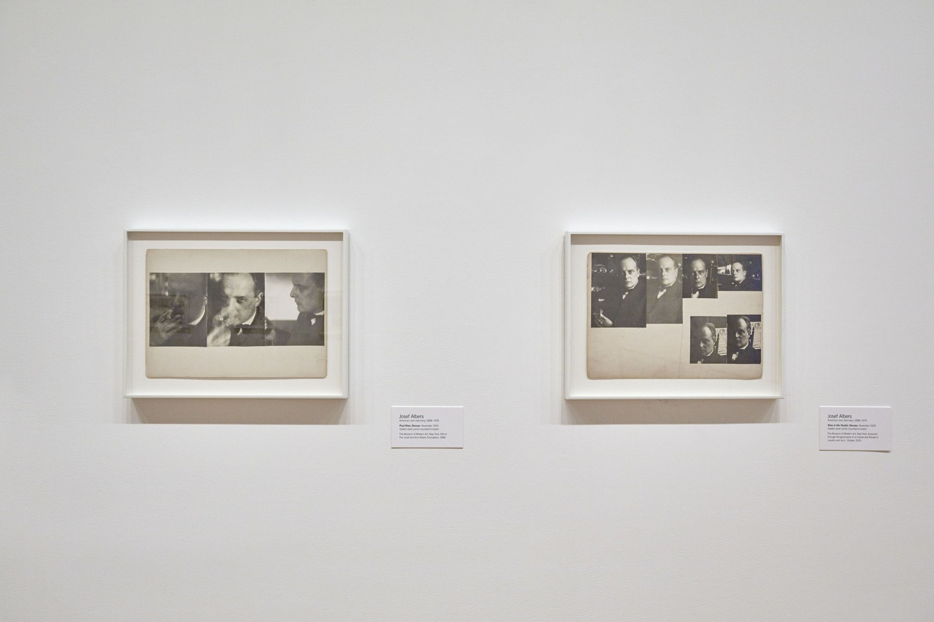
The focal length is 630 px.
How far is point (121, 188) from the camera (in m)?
1.478
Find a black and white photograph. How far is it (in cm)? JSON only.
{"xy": [237, 314], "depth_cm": 144.3}
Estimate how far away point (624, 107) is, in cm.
149.2
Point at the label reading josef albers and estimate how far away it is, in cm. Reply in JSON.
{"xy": [428, 427], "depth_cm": 147.6}
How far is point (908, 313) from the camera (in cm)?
150.5
